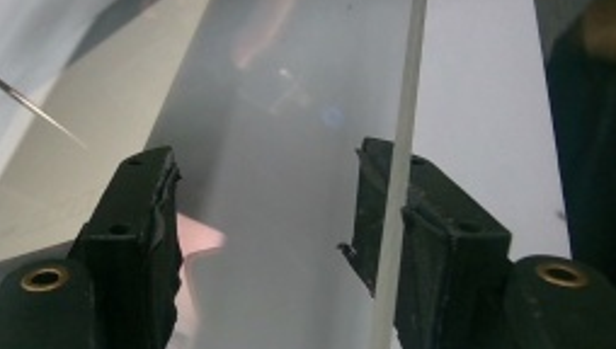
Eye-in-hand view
Work out how far the surface at x=454, y=202 is from the camera's viewpoint. I need it in centimetres. Leave out the unit.
9
Is the surface at x=318, y=245 less than 40 cm from the camera?
yes
From the camera, how far is the surface at x=78, y=345? I need it in centimetres. Leave out the unit.
6
What is the distance between the camera and the surface at x=478, y=258? I need it in centimetres. Leave out the unit.
8
I'm trying to figure out how much farther back the surface at x=348, y=54 is than the surface at x=588, y=309. Any idea? I need it in centimetres. Leave out the unit.
24
Work out how far the surface at x=83, y=71 is from the camera's viewpoint. I need it in centimetres. Leave out the unit.
37
What's the 3D distance the surface at x=348, y=54 to the surface at x=588, y=309? I need it in centimetres. Leave out the unit.
25
